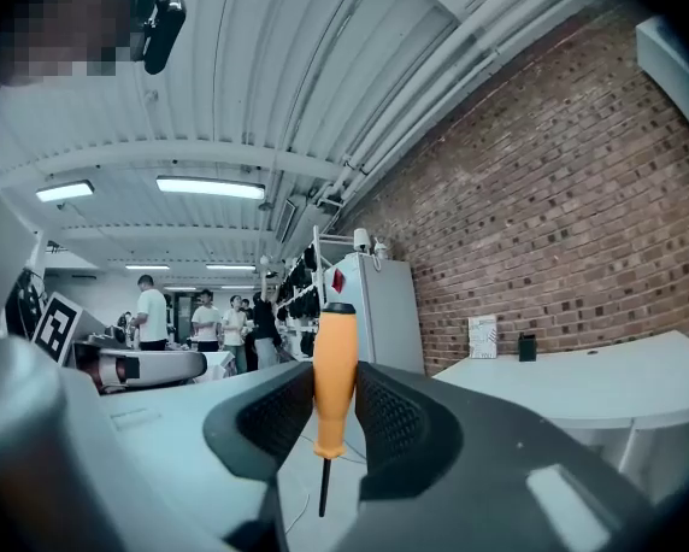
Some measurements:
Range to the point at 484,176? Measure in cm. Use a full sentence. The distance from the camera to the point at 484,176 is 93.9 centimeters.
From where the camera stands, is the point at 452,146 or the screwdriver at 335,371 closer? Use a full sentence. Measured from the camera, the closer of the point at 452,146 and the screwdriver at 335,371 is the screwdriver at 335,371.
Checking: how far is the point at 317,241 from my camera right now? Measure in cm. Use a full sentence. The distance between the lens and the point at 317,241 is 169.9 centimeters.
